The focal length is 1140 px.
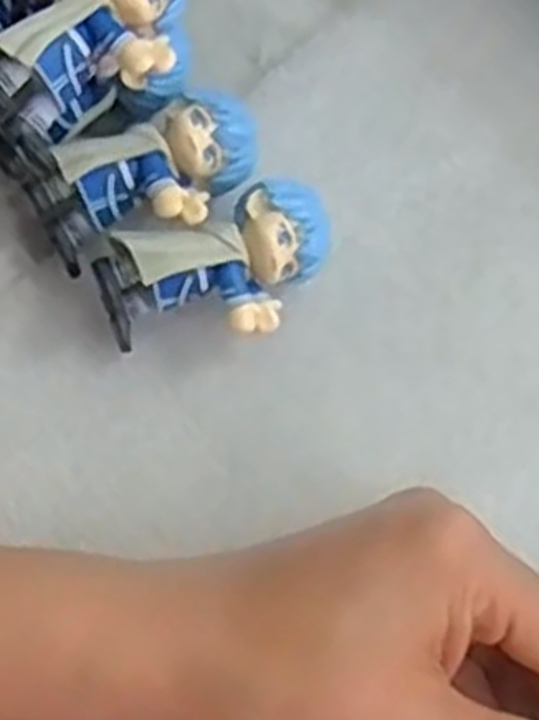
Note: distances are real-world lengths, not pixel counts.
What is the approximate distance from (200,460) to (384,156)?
103mm

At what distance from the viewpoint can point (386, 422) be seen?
313 millimetres

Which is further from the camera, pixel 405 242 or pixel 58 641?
pixel 405 242

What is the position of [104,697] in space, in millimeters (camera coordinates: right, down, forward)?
(-35, 71, 236)

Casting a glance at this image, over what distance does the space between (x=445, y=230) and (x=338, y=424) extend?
6.4 centimetres

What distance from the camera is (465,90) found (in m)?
0.341

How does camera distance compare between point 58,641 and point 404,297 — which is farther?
point 404,297

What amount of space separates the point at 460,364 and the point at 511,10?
0.109 meters

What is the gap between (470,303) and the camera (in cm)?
32.3

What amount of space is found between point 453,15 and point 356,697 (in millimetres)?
206

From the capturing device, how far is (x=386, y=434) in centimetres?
31.1

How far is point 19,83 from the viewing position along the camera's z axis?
27.5cm

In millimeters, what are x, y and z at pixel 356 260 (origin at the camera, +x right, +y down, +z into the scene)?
(24, -28, 325)

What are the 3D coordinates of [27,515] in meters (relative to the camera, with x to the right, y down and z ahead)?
(-0.063, 0.041, 0.293)

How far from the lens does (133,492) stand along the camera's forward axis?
0.982 ft

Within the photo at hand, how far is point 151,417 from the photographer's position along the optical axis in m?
0.305

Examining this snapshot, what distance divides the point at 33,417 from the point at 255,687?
104mm

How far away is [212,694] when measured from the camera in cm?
23.5

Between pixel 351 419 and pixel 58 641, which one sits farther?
pixel 351 419

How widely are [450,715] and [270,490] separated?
0.083 meters

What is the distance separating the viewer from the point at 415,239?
12.89 inches
